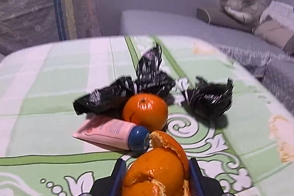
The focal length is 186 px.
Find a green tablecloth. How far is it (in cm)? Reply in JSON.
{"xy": [7, 137], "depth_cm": 20.8}
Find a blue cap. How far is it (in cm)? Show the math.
Position in the image: (138, 138)
Endpoints: (138, 125), (138, 151)
Size in pixels = 151 - 125 = 26 px
True size ~ 3.2 cm
Distance from the camera = focal length * true size / size in pixels = 186 * 3.2 / 26 = 22.9 cm
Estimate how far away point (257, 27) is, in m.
1.620
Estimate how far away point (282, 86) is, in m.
0.976
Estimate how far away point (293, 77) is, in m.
0.911
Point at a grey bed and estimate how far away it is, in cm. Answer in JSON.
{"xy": [217, 28], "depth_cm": 145.8}
